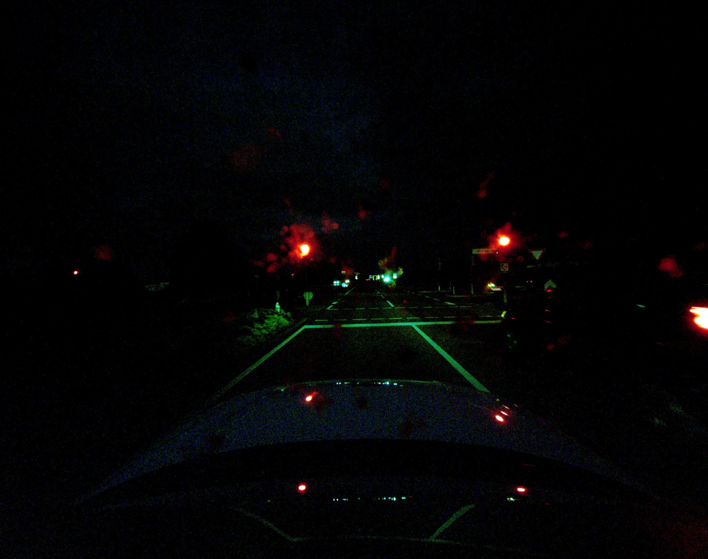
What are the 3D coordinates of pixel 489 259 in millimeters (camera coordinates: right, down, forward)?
(7072, -989, 14372)

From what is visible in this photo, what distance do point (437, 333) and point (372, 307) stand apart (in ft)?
24.0

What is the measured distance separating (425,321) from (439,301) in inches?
333

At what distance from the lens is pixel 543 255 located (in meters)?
14.2

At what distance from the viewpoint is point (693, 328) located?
2353 mm

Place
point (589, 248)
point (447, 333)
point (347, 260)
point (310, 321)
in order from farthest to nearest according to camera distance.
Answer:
point (347, 260)
point (589, 248)
point (310, 321)
point (447, 333)

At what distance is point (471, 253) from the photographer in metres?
21.7

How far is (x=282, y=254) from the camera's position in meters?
39.8

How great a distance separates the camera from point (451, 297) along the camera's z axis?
2036 cm

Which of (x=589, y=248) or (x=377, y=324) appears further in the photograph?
(x=589, y=248)

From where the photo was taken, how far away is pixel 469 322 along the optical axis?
8.72m

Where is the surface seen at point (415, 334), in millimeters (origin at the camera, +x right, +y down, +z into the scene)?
(1502, 1502, 7108)

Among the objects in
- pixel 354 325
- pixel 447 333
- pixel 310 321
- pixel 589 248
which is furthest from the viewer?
pixel 589 248

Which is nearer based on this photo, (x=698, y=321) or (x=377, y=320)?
(x=698, y=321)

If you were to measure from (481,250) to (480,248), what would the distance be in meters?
0.27

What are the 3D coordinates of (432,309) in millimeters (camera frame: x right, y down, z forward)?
(3536, 1499, 12796)

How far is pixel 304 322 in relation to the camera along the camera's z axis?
9494mm

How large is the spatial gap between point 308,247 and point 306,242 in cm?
36

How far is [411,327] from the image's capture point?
8.07m

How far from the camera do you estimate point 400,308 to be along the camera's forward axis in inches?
532

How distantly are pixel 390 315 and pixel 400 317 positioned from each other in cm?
67

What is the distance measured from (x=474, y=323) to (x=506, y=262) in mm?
7150
